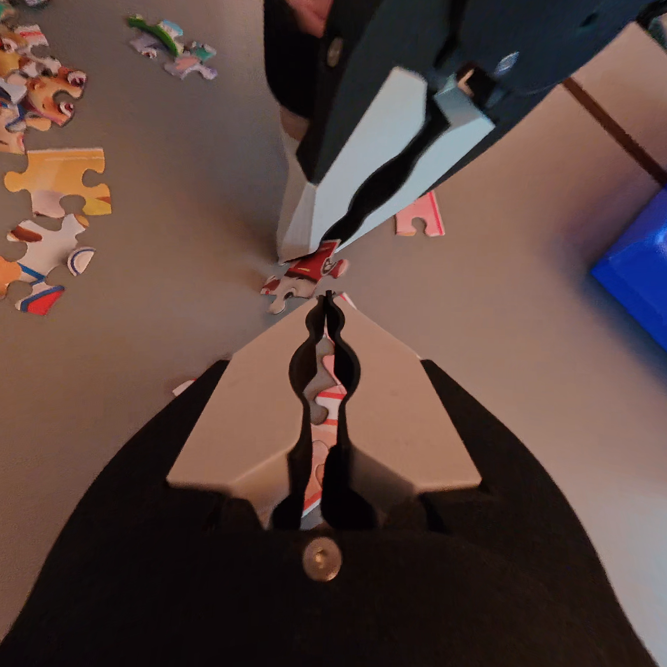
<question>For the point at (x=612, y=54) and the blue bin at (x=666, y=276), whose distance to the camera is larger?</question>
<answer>the point at (x=612, y=54)</answer>
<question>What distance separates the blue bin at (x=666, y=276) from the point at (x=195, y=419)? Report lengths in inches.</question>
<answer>about 9.6 in</answer>
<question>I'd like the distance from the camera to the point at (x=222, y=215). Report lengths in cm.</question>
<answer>about 17.9 cm</answer>
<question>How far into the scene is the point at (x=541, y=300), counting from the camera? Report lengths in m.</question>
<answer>about 0.216 m</answer>
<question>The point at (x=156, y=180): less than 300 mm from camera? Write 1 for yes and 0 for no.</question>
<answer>1</answer>
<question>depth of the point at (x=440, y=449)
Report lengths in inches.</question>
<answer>about 2.8 in</answer>
